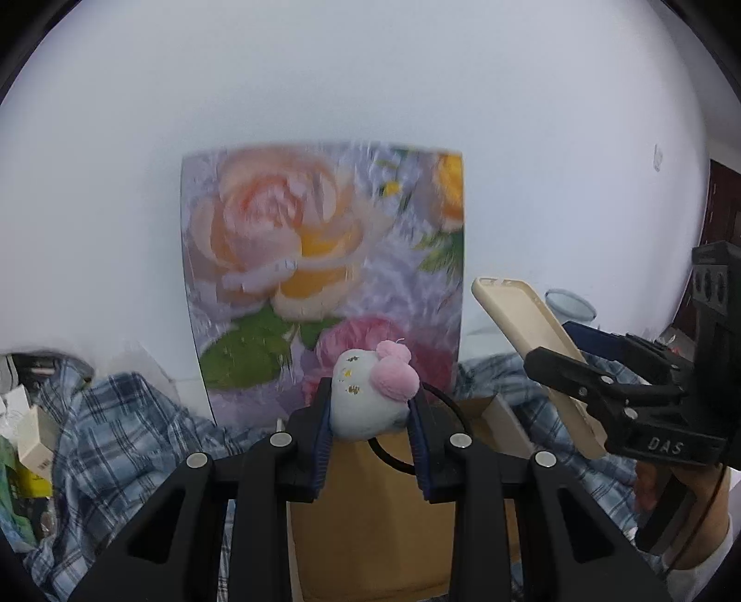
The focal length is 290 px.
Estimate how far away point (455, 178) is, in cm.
27.9
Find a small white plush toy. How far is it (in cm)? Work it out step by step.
Location: (374, 385)
Endpoints: (331, 390), (417, 390)
Size in the image = 417 - 331 = 86 px
Actual size ≈ 3.1 cm
Depth = focal length · actual size / size in the image = 290 · 3.1 / 86 = 10.5 cm
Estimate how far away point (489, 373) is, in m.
0.370
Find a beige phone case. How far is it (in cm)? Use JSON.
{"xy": [526, 320], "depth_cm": 18.0}
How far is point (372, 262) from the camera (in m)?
0.278
